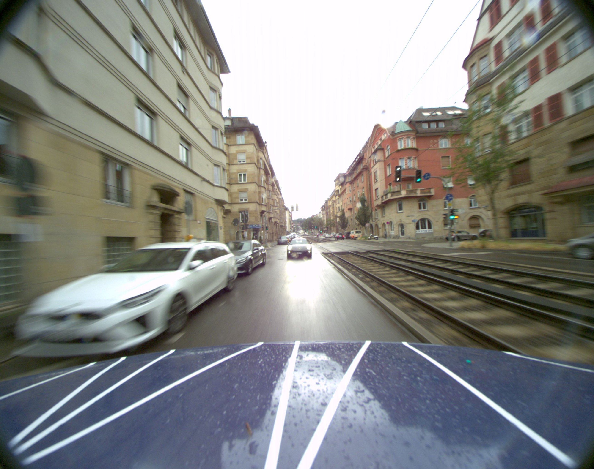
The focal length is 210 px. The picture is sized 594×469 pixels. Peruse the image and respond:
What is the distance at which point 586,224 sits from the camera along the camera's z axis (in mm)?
12194

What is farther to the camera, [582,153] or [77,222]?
[582,153]

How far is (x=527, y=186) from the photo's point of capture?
48.4ft

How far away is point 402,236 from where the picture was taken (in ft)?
115

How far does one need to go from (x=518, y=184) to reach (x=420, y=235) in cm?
1927

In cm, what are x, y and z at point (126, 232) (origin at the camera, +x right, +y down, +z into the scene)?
(-656, -15, 797)

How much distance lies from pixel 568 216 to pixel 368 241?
2356 centimetres

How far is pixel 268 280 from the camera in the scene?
25.9 feet

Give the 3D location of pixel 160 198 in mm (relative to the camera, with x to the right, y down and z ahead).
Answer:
(-7061, -1958, 10717)

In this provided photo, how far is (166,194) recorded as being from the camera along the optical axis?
32.9ft

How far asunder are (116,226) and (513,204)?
24392 millimetres

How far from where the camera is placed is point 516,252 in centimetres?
1142

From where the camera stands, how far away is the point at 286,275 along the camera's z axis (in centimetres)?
874

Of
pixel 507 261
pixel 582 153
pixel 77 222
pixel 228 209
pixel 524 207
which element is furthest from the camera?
pixel 228 209

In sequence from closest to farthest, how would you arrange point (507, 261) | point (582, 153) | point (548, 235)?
point (507, 261), point (582, 153), point (548, 235)

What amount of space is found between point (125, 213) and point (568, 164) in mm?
23295

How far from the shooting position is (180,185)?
11950mm

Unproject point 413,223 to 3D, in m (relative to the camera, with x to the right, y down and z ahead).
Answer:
(18.82, -2.12, 33.91)

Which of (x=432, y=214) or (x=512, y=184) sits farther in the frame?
(x=432, y=214)

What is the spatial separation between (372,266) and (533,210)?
13.9 m

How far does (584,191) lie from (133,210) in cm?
2246

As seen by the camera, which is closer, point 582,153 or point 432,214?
point 582,153

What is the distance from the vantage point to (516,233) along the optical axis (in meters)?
16.2
